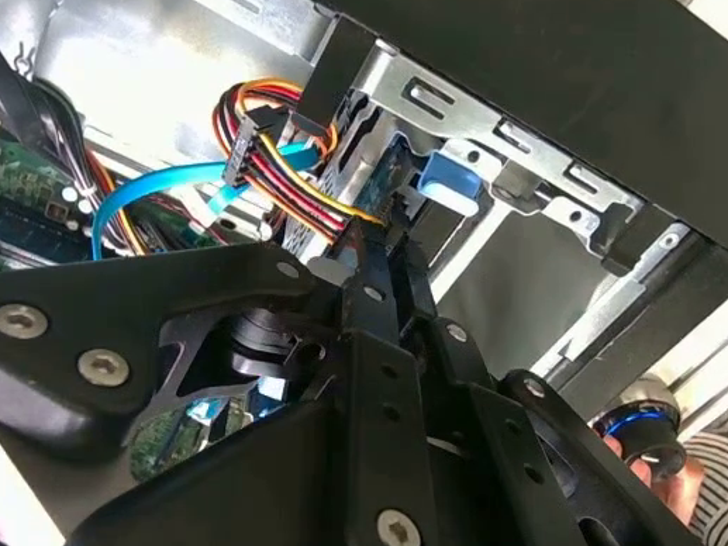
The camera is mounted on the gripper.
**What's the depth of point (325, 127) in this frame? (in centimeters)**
around 13.0 cm

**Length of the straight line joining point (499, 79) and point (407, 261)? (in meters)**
around 0.050 m

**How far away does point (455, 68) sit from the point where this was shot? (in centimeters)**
around 12.1 cm

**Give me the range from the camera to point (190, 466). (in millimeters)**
around 67 mm

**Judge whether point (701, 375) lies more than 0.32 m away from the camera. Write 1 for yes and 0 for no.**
1

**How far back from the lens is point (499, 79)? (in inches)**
around 4.8 in

